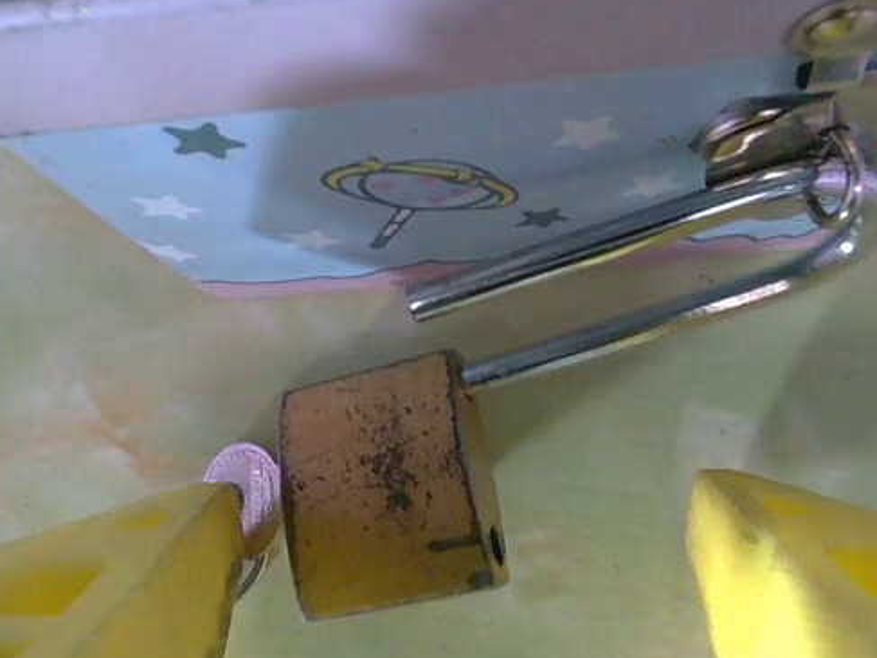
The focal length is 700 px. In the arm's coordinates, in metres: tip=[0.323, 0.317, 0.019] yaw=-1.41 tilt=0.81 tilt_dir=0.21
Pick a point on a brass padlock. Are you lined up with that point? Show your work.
Brass padlock: pixel (386, 485)
Spot straight below the gripper: (464, 512)
Gap right in the image ≈ -0.010 m
Gap up in the image ≈ 0.004 m
Image right, in the arm's axes = (cos(yaw), sin(yaw)) = (cos(-1.41), sin(-1.41)) = (0.160, -0.987)
Image up, in the arm's axes = (-sin(yaw), cos(yaw)) = (0.987, 0.160)
Move = gap right * image right + gap up * image up = -0.010 * (0.160, -0.987) + 0.004 * (0.987, 0.160) = (0.002, 0.011) m
Target = tip + move = (0.323, 0.317) + (0.002, 0.011) = (0.325, 0.328) m
Length of the move = sqrt(0.002^2 + 0.011^2) = 0.011 m
Lined up (within 0.02 m)? 0.011 < 0.02, so yes
